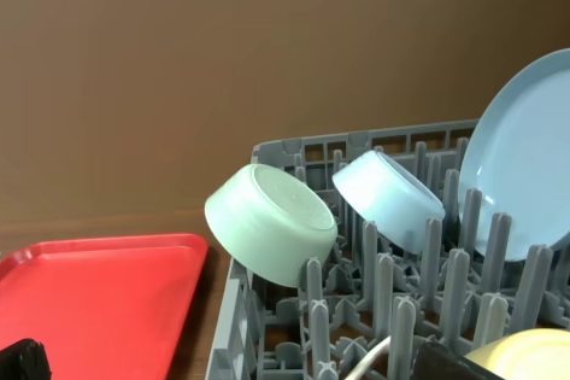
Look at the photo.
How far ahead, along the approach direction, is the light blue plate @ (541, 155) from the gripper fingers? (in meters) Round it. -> 0.28 m
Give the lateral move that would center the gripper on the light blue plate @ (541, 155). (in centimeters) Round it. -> right 29 cm
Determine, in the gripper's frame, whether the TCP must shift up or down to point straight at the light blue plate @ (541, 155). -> down
